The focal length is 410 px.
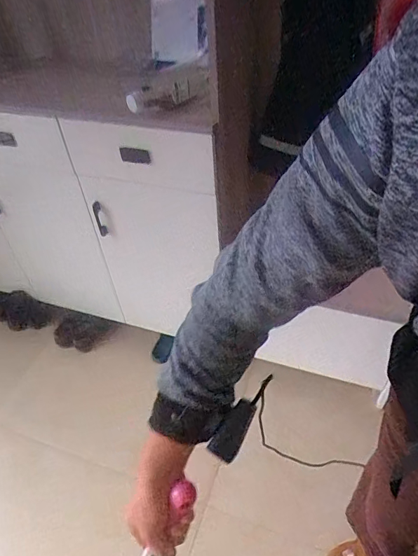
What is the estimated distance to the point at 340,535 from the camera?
46.64 inches

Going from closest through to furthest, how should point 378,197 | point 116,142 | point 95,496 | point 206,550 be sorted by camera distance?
point 378,197 < point 116,142 < point 206,550 < point 95,496

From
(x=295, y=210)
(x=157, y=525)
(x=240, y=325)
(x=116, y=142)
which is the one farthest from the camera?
(x=116, y=142)

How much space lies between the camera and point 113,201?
1.121m

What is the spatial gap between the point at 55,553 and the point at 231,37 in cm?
139.0

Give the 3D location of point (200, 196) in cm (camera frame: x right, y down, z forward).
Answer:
(-2.6, -24.5, 122.9)

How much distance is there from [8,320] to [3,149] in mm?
887

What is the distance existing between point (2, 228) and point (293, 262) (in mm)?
1390

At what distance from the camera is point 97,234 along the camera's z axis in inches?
48.92

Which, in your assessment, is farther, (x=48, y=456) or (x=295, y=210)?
(x=48, y=456)

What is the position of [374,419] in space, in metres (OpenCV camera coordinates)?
(0.548, 0.470, 1.358)

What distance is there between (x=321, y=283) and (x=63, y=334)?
1.454m

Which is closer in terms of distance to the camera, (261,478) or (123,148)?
(123,148)

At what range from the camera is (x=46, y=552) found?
115.1 centimetres

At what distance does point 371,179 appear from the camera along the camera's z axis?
230 millimetres

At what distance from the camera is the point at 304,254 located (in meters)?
0.305

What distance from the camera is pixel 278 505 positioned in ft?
4.027

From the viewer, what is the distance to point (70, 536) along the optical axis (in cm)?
118.5

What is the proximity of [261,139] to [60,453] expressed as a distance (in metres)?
1.128

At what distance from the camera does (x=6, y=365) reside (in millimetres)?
1632

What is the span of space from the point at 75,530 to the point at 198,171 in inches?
43.01

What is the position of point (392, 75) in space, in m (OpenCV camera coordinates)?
(0.091, -0.100, 0.203)

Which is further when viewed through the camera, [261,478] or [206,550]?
[261,478]
